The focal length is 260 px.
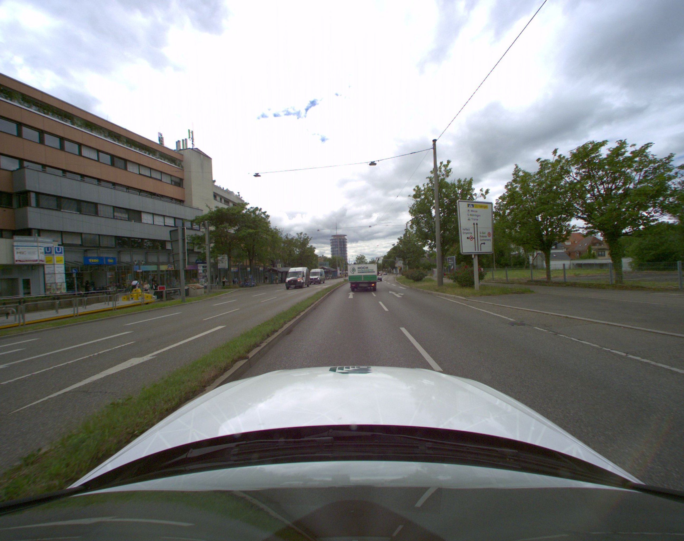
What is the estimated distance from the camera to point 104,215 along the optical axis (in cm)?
3219

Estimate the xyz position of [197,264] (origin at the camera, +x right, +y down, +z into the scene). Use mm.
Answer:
(-20240, -630, 34759)

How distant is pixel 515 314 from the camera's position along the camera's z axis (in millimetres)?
8339

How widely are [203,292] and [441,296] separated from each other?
23.3 meters

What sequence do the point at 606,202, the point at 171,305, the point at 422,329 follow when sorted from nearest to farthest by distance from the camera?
the point at 422,329 → the point at 606,202 → the point at 171,305

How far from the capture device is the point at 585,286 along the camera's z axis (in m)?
13.5

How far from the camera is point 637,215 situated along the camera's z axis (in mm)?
12276

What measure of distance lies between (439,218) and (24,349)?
2057 centimetres

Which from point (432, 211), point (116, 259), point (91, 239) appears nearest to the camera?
point (432, 211)

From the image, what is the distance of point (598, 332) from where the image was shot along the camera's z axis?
5798 mm

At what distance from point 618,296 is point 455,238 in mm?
9430

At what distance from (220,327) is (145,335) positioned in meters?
1.96

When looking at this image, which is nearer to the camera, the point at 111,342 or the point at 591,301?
the point at 111,342

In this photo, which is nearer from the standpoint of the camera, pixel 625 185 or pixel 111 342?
pixel 111 342

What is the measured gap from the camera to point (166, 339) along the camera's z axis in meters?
6.64

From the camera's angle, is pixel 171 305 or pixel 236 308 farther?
pixel 171 305

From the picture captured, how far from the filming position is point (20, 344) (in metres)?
7.46

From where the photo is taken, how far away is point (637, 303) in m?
8.18

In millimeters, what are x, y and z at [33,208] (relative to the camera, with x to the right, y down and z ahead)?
(-32074, -6090, 26188)

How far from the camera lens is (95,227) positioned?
31046mm

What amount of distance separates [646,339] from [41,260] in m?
37.7

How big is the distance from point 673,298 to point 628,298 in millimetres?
1108

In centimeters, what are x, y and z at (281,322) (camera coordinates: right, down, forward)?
(-173, 142, 682)
